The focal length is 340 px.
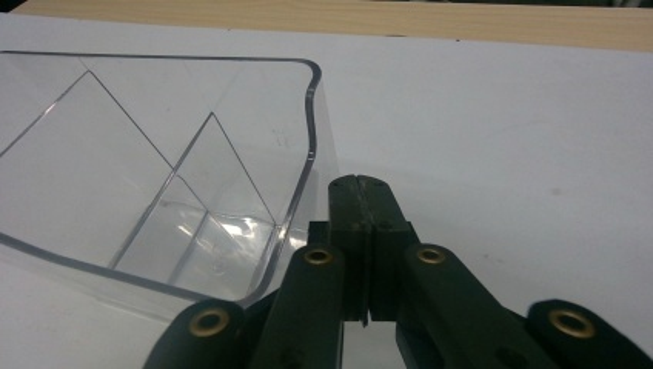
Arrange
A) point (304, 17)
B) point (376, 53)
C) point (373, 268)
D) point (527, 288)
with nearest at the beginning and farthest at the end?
1. point (373, 268)
2. point (527, 288)
3. point (376, 53)
4. point (304, 17)

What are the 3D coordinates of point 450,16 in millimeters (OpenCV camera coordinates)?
(115, -155, 306)

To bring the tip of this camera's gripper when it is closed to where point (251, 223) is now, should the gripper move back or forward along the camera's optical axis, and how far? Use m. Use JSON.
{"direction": "forward", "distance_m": 0.075}

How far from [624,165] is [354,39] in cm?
19.6

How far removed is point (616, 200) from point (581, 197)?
0.048ft

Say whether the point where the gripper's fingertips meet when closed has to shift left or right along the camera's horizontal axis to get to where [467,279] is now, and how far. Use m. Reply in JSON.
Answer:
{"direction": "right", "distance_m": 0.018}

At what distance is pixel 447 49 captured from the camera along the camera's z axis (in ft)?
0.788

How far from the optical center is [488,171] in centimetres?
18.0

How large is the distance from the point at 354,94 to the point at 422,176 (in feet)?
0.272

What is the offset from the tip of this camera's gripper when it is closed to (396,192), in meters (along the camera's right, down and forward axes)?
(0.030, -0.002, 0.070)

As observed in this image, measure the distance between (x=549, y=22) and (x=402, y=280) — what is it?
31.0 cm

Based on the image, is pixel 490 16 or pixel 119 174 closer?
pixel 119 174

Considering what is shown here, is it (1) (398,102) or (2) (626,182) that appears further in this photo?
(1) (398,102)

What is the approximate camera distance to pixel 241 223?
188mm

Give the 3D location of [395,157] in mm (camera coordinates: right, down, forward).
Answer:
(40, -16, 196)

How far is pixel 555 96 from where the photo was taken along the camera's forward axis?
202mm

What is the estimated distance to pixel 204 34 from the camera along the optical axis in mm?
316

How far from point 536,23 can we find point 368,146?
0.666ft

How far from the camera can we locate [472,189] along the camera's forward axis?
175mm

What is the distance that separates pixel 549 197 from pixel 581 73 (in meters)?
0.100

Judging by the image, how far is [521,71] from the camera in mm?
216

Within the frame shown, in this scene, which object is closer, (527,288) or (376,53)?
(527,288)

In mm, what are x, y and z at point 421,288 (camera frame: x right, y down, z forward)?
(18, 20, 63)

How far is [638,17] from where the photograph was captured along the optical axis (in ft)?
0.867

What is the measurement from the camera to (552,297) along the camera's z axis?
0.459 feet

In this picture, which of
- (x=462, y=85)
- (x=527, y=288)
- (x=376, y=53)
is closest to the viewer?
(x=527, y=288)

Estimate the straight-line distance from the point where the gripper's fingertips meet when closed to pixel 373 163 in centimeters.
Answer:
8.9
